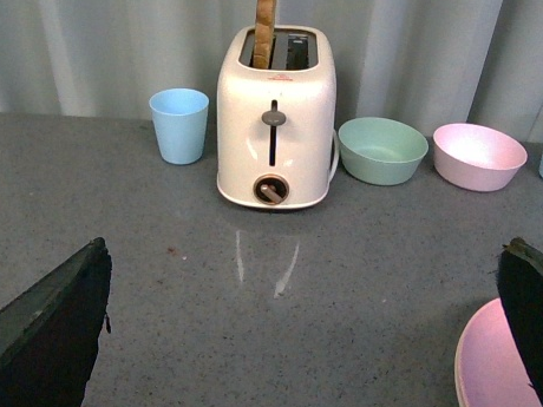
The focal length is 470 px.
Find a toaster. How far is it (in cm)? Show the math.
Pixel: (277, 149)
Endpoints: (217, 117), (333, 117)
Size in the image = 333 - 217 = 116 px
Real size ~ 12.3 cm
Depth = focal length * real size / size in the image = 470 * 12.3 / 116 = 49.8 cm
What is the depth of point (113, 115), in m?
0.771
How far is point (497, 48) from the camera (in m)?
0.680
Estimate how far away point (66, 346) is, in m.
0.080
